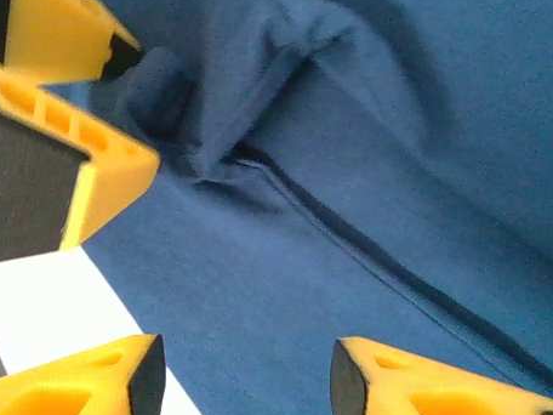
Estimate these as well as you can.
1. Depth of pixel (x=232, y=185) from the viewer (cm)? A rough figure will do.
18
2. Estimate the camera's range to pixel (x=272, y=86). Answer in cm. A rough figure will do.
16
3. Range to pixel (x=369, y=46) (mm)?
142
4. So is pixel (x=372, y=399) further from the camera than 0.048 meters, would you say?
yes
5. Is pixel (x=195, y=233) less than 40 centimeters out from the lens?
yes
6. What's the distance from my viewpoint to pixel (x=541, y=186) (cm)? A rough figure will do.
13
